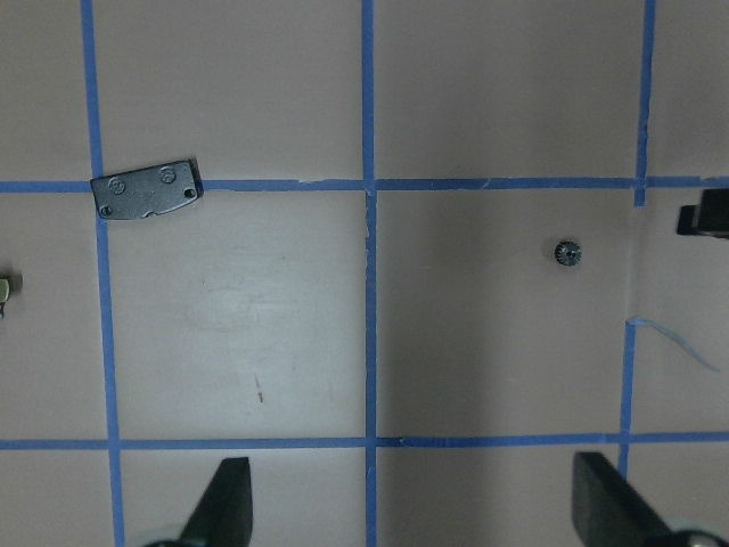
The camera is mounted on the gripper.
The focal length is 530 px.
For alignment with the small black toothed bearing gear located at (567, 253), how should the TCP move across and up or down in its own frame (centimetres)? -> You'd move 16.5 centimetres to the right and 4.1 centimetres up.
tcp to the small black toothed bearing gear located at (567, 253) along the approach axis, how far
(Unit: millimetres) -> It's 323 millimetres.
